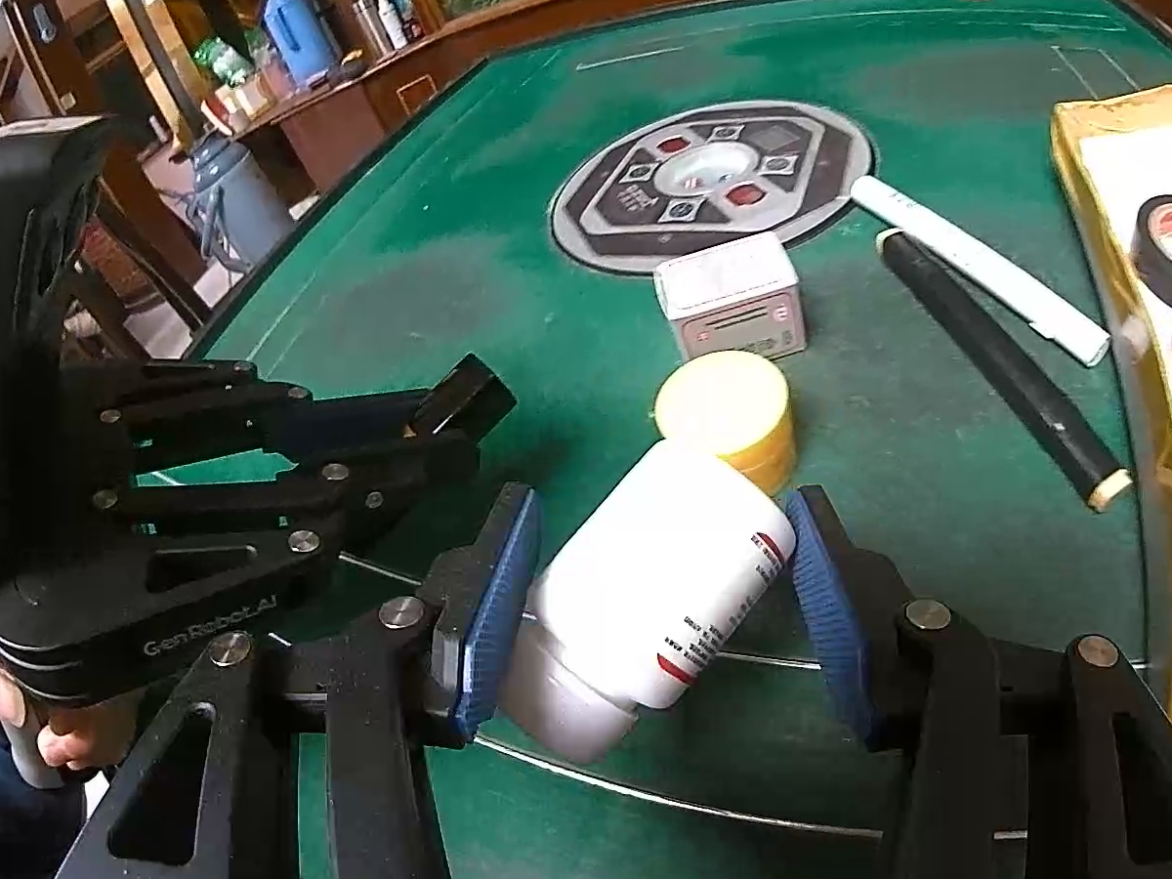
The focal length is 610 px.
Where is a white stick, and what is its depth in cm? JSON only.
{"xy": [982, 270], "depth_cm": 21.5}
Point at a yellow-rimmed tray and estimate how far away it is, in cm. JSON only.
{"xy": [1078, 182], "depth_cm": 19.9}
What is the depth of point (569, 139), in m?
0.442
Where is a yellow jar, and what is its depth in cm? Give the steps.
Pixel: (728, 411)
Edges: (672, 374), (797, 444)
Size in pixels = sqrt((797 - 672)^2 + (444 - 374)^2) = 143 px
Real size ≈ 4.5 cm
Depth = focal length * real size / size in pixels = 610 * 4.5 / 143 = 19.2 cm
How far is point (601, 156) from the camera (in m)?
0.398
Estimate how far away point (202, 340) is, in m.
0.390
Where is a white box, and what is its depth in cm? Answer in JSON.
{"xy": [732, 294], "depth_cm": 20.9}
